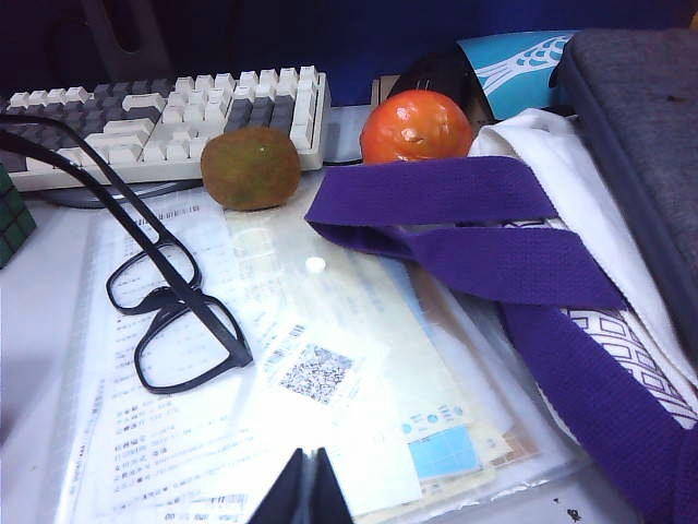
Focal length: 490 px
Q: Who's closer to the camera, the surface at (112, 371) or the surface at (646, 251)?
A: the surface at (646, 251)
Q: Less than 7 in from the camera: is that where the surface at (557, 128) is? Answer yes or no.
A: no
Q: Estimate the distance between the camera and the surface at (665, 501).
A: around 6.7 in
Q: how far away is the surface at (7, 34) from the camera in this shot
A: around 19.7 in
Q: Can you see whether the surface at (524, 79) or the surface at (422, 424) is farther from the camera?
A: the surface at (524, 79)
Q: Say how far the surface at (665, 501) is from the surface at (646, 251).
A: around 4.1 in
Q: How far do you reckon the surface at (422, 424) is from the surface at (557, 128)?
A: around 8.0 in
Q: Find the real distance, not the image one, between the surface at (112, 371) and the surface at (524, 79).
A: around 14.1 in
